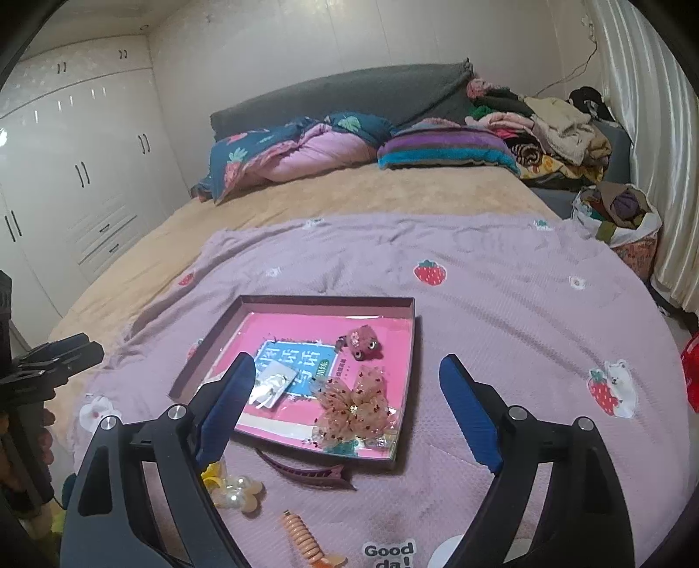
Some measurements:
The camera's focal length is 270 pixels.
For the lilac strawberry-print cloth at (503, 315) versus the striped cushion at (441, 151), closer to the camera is the lilac strawberry-print cloth.
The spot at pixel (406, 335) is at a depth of 36 cm.
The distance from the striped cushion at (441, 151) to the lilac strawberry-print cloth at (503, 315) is 90 cm.
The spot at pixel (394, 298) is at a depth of 37 cm.
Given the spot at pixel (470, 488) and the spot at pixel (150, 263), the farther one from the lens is the spot at pixel (150, 263).
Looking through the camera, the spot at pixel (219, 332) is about 40 cm away.
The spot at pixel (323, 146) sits 118 cm from the camera.
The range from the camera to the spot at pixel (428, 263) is 47 cm.
